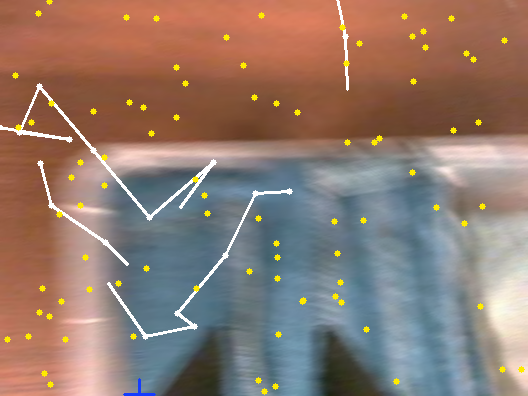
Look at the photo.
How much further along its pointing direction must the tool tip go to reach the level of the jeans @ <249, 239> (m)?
0.112 m in the pointing direction.
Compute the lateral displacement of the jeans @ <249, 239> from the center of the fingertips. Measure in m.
Close to 0.014 m to the left.
